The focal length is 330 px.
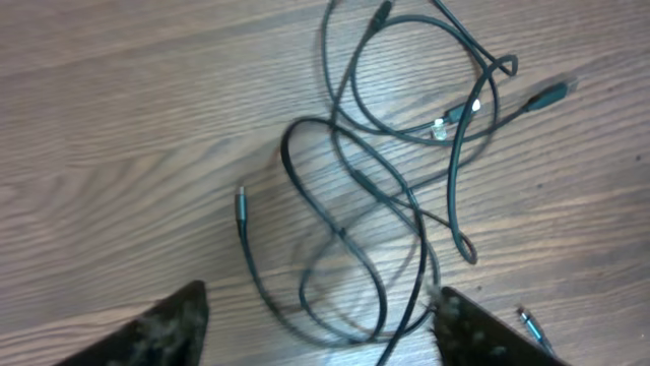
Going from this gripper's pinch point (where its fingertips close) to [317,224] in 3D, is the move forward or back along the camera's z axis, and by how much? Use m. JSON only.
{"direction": "forward", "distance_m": 0.194}

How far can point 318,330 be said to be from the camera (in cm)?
29.5

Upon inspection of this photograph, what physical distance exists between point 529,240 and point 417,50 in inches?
7.76

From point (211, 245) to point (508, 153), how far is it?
27.4cm

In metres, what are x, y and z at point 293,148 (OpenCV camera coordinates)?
(-0.029, -0.030, 0.285)

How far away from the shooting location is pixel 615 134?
29.4 centimetres

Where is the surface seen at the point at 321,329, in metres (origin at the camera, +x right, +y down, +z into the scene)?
(-0.004, 0.131, 0.295)

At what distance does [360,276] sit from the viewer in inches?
11.54

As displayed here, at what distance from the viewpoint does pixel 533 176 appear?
0.962 ft

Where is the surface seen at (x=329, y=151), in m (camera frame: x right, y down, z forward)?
(0.003, -0.027, 0.286)

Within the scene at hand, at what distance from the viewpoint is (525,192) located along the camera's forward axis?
0.29 metres

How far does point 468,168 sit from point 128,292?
319 mm

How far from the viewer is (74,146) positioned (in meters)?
0.28

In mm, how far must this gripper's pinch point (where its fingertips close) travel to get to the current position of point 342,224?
195

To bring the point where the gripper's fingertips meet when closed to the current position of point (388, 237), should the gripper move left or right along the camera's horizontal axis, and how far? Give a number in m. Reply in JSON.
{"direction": "right", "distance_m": 0.056}

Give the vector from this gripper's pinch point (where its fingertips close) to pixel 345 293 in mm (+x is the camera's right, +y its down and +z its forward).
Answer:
(18, 64, 198)

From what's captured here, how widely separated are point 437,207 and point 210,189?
199mm

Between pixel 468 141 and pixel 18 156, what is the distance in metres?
0.39

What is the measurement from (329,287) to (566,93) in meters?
0.27

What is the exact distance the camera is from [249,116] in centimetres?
28.2

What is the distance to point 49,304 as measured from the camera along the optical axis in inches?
11.24

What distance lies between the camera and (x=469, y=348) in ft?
0.24
